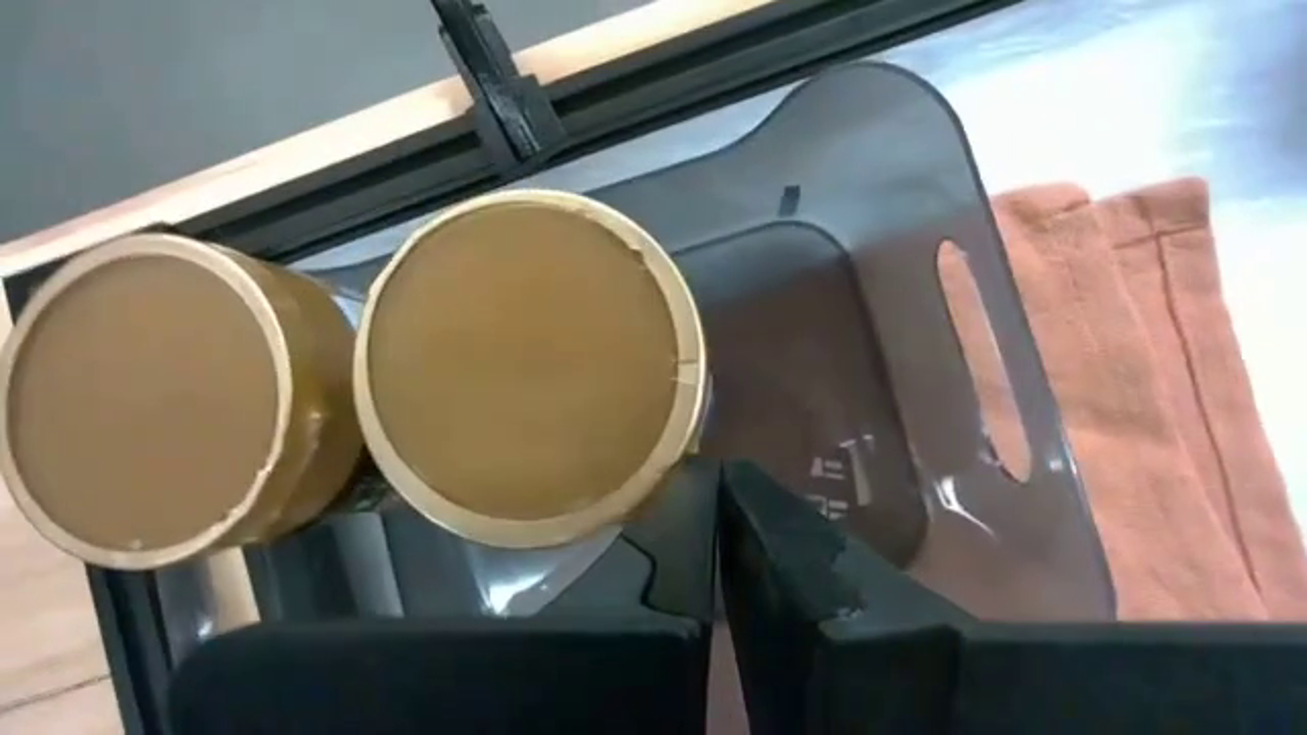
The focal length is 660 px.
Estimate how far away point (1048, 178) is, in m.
0.215
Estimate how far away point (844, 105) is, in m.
0.222
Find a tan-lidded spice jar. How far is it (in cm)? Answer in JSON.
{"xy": [534, 368], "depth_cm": 10.7}
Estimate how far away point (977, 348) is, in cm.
20.9
